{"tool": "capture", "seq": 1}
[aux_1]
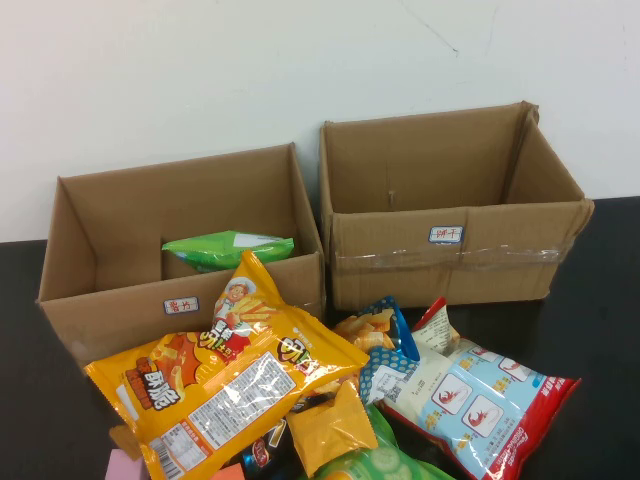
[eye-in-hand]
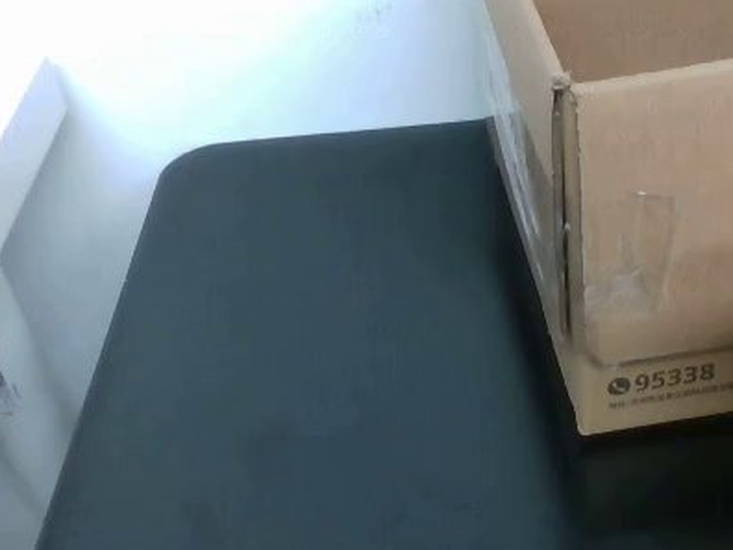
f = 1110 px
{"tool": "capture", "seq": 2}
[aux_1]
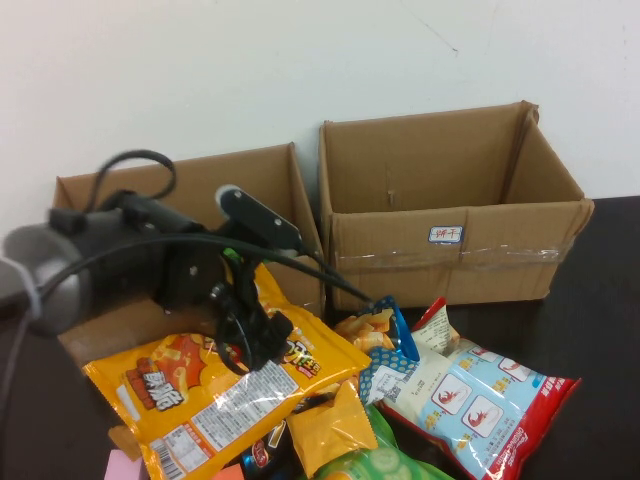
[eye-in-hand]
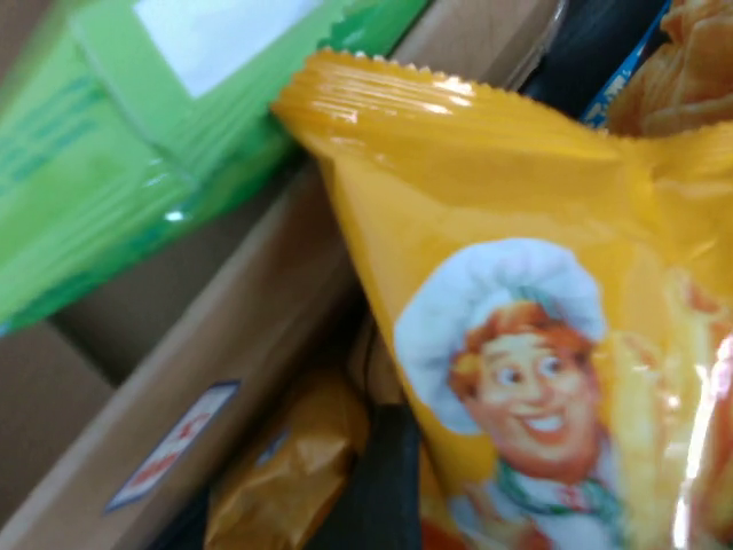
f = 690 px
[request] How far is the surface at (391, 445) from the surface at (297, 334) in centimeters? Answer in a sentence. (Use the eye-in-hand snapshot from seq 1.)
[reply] The actual distance between the surface at (391, 445) and the surface at (297, 334) is close to 8.2 centimetres.
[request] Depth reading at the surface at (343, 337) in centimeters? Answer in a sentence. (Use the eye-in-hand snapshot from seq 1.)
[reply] From where the picture was taken, the surface at (343, 337) is about 46.4 centimetres away.
